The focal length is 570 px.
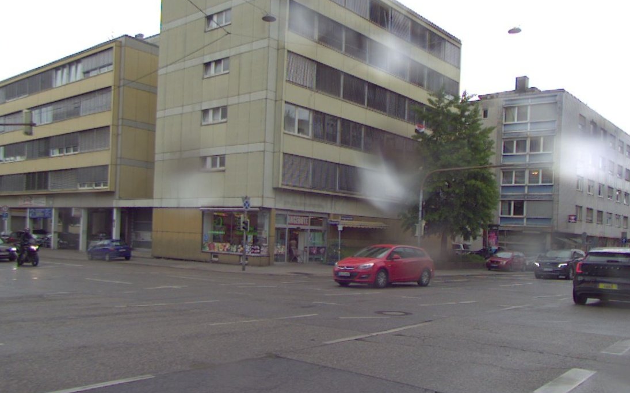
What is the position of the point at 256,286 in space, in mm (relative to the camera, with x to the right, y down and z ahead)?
(-1689, 2494, 16191)

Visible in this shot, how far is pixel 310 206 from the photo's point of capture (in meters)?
37.0

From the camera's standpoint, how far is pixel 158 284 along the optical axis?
16.3 meters

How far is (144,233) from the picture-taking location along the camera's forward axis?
4332cm

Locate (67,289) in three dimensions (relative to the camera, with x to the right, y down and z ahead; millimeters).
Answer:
(-5961, 2168, 13373)

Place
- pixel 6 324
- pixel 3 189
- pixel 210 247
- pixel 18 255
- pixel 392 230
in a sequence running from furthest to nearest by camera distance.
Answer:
pixel 3 189 → pixel 392 230 → pixel 210 247 → pixel 18 255 → pixel 6 324

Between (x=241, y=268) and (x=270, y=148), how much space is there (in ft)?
25.9

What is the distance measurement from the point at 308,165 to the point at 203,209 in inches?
297

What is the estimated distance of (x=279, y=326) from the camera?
8.72 meters

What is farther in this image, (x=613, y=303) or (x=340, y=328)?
(x=613, y=303)

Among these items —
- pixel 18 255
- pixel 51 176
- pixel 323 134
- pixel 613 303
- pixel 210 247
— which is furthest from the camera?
pixel 51 176

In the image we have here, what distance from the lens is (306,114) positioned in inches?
1429

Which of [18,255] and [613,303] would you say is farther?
[18,255]

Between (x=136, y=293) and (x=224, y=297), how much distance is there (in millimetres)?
2159

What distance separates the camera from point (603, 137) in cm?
6413

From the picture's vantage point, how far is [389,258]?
19.5 m

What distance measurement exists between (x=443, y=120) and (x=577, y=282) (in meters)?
29.0

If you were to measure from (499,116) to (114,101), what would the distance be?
114 feet

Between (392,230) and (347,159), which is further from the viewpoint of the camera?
(392,230)

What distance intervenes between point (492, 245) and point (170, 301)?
39094 mm

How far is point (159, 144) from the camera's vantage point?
4023cm

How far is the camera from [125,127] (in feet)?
146

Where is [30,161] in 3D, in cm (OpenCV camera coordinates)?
(-2666, -319, 5266)
